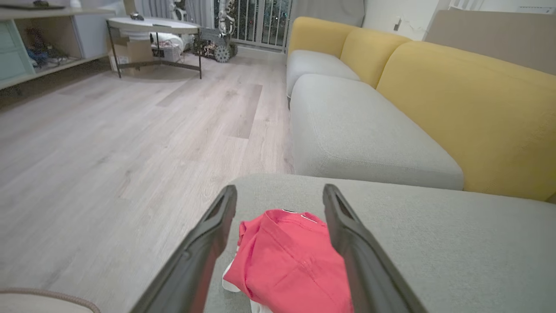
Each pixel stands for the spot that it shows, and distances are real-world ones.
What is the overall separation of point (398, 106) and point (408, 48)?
40.3 cm

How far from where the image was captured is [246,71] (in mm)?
2687

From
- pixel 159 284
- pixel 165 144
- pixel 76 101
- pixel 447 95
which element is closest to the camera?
pixel 159 284

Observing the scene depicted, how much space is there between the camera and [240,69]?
2723 mm

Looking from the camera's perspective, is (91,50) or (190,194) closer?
(190,194)

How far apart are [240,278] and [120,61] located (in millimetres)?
2367

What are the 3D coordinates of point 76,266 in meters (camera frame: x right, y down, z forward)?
(-0.607, 0.332, 0.630)

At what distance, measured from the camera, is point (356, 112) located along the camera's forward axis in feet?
3.306

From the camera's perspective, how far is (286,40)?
11.273 ft

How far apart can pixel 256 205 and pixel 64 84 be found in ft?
7.144

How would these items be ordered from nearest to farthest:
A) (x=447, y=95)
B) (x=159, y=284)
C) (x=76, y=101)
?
(x=159, y=284)
(x=447, y=95)
(x=76, y=101)

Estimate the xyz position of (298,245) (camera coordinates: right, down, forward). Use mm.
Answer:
(27, 122, 295)

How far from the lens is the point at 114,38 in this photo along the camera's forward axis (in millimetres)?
1825

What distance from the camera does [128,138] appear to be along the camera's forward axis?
120.3 cm

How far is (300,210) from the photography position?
46.3cm

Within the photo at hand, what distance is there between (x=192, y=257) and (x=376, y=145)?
0.807 metres

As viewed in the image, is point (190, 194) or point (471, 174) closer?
point (471, 174)

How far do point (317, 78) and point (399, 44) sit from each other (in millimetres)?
644

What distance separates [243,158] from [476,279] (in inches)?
39.77

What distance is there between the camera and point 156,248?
716 mm

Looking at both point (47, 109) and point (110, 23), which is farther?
point (110, 23)

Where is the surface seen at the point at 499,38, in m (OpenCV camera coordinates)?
(1.059, -0.563, 0.988)

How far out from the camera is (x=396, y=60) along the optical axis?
140.6cm
